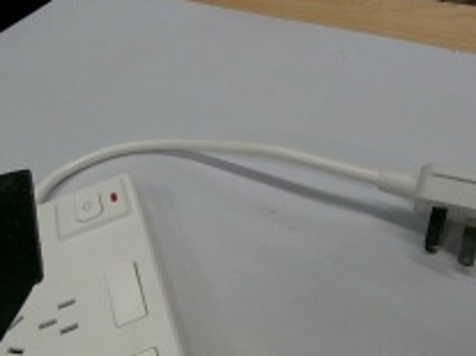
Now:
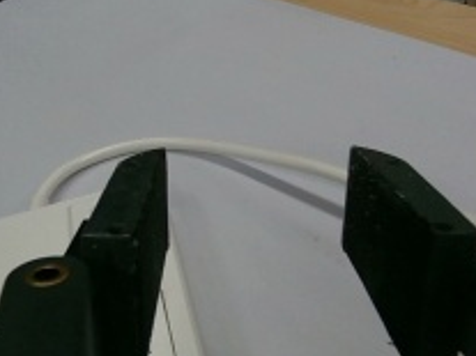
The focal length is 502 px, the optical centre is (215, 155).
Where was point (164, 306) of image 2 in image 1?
[137, 274]
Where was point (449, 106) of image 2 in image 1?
[390, 88]
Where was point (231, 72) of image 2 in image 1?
[197, 79]
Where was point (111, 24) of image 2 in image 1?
[90, 48]
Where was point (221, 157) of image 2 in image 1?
[190, 153]
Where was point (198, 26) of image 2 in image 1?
[168, 42]
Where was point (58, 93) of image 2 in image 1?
[45, 113]
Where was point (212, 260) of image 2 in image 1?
[183, 239]
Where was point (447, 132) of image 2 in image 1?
[387, 110]
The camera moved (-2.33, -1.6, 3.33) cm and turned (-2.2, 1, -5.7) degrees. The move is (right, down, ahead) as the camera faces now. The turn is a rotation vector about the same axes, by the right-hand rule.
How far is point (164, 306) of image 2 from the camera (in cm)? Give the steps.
Match in image 1: (137, 274)
Lens distortion: small
Without the rotation = (137, 274) rotated by (2.2, -1, 5.7) degrees = (118, 245)
Parallax in y = 245 - 306 = -61 px
Pixels from centre = 245 - 155 = 90 px
Depth = (focal length * move down - pixels from centre * move ahead) / parallax = (502 * (-1.6) - 90 * 3.33) / (-61) = (-803.2 - 299.7) / (-61) = -1102.9 / (-61) = 18.1 cm
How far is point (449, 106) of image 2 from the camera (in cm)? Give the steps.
Match in image 1: (390, 88)
Lens distortion: small
Without the rotation = (390, 88) rotated by (2.2, -1, 5.7) degrees = (388, 86)
Parallax in x = 388 - 449 = -61 px
Pixels from centre = 388 - 215 = 173 px
Depth = (focal length * move right - pixels from centre * move ahead) / parallax = (502 * (-2.33) - 173 * 3.33) / (-61) = (-1169.66 - 576.09) / (-61) = -1745.75 / (-61) = 28.6 cm
